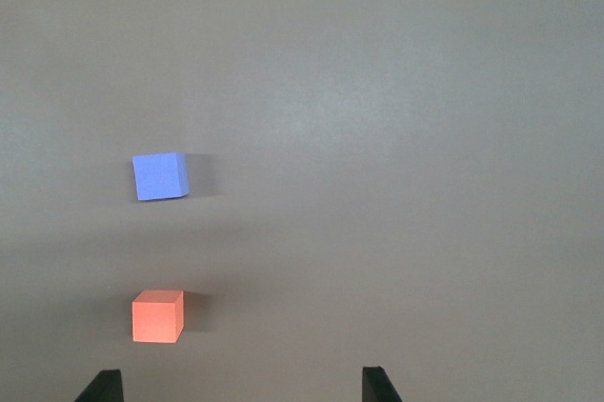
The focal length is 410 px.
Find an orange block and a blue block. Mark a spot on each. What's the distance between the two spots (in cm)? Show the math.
Orange block: at (156, 308), depth ≈ 58.0 cm
Blue block: at (160, 173), depth ≈ 54.7 cm
Difference in the image plane ≈ 19.0 cm
Depth difference = 58.0 - 54.7 = 3.3 cm
Straight-line distance = √(difference in the image plane² + depth difference²) = √(19.0² + 3.3²) = 19.3 cm
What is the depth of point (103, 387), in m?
0.143
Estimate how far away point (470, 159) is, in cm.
60.2
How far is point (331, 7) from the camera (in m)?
0.566
